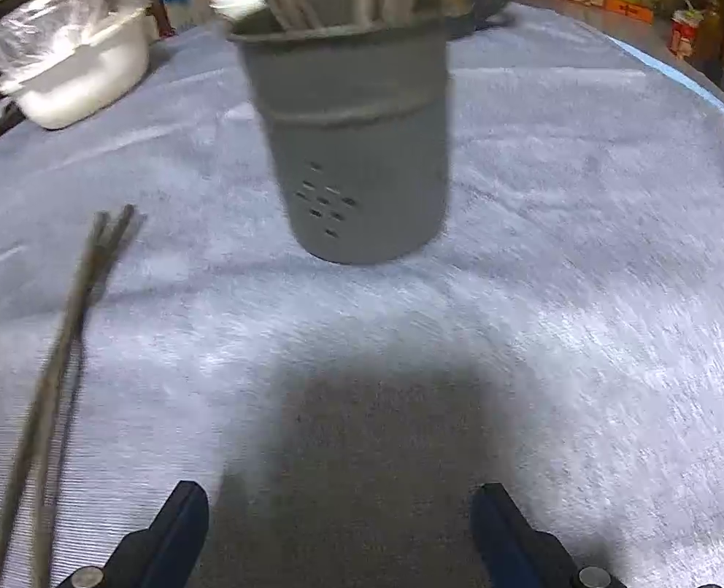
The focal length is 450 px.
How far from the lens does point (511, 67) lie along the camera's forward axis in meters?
0.32

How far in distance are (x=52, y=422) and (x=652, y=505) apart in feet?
0.75

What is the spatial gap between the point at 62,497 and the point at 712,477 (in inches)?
9.46

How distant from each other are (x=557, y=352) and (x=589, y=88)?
261 millimetres

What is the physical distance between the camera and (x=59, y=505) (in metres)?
0.13

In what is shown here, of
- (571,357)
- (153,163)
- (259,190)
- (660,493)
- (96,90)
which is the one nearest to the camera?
(660,493)

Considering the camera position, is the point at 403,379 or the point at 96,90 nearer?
the point at 403,379

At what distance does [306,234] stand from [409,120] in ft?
0.22

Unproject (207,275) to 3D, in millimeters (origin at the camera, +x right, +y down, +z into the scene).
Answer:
(-68, -10, 192)

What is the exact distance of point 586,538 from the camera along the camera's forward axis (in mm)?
108

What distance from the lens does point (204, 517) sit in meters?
0.10

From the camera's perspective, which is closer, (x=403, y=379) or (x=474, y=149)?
(x=403, y=379)

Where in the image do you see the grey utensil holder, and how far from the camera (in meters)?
(355, 141), 0.142 meters

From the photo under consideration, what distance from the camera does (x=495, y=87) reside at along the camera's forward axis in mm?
295

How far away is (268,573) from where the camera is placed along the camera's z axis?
11.2cm

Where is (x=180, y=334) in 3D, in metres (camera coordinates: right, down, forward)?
(-0.073, 0.015, 0.171)

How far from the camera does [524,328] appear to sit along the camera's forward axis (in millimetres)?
157

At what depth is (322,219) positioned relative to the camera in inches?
6.70
